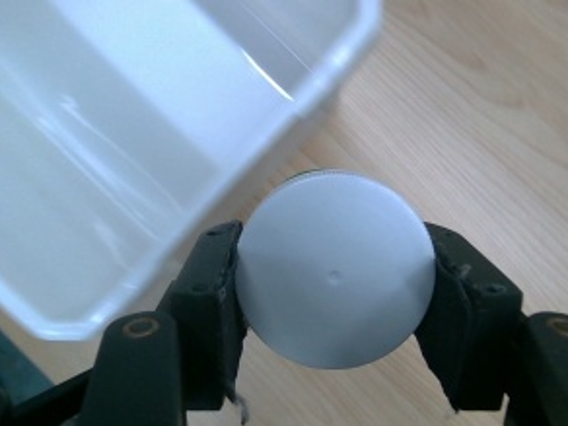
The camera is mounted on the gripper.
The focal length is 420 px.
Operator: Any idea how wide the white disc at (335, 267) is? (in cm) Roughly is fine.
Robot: 4 cm
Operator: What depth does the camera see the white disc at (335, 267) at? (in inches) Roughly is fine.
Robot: 3 in
